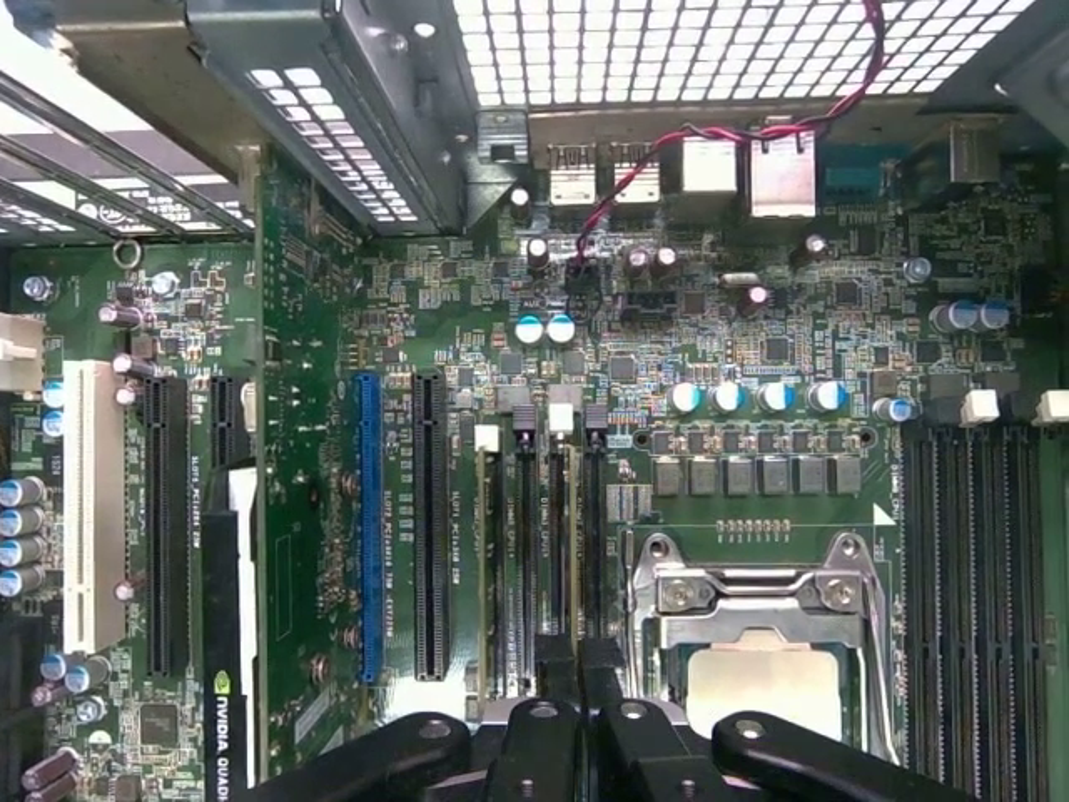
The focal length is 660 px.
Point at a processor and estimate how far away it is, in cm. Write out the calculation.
Pixel: (762, 685)
Endpoints: (689, 680), (839, 685)
Apparent size = sqrt((839 - 689)^2 + (685 - 680)^2) = 150 px
True size: about 4.3 cm
Depth = focal length * true size / apparent size = 660 * 4.3 / 150 = 18.9 cm
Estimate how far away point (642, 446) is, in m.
0.198
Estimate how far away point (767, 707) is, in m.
0.188
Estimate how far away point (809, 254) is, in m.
0.190
